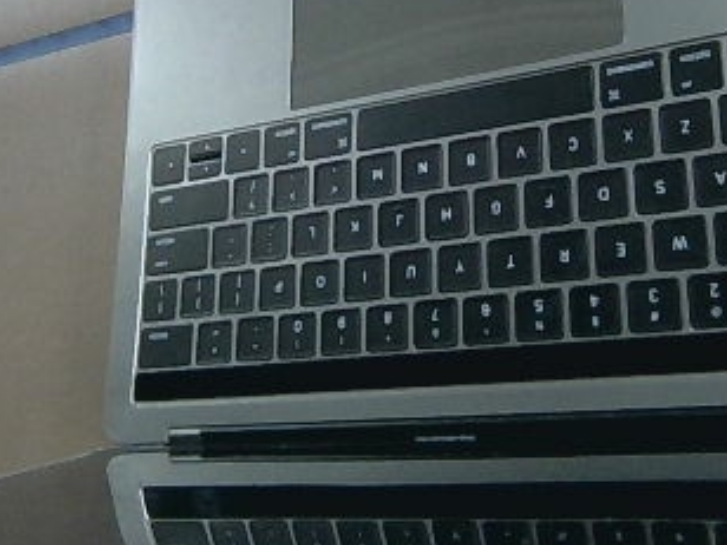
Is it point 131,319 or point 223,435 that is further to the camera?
point 131,319

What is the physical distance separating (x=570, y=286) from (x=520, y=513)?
7.3cm

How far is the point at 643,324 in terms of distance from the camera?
0.339m

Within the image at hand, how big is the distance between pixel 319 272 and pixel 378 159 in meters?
0.047

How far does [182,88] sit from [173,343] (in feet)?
0.354

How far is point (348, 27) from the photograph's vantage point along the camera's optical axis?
42.0 centimetres

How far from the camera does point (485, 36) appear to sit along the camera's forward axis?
387 mm

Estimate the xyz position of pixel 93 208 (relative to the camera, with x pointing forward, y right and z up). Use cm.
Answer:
(48.6, -11.9, 2.9)

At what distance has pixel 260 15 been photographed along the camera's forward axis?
0.444 meters

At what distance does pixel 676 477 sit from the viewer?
0.324 m

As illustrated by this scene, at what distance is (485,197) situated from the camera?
1.232 ft

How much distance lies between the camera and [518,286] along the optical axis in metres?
0.363

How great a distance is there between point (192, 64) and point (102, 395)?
0.468 feet

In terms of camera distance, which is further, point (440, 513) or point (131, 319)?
point (131, 319)

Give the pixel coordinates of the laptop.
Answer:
[522, 253]

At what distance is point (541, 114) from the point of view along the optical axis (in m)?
0.370

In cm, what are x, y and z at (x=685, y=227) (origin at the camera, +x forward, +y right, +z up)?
(33.6, 10.0, 1.4)

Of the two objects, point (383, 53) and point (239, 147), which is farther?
point (239, 147)
